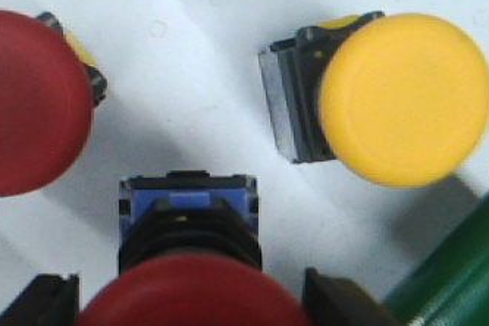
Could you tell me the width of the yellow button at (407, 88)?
Approximately 3.7 cm.

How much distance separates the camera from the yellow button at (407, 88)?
Approximately 15.6 cm.

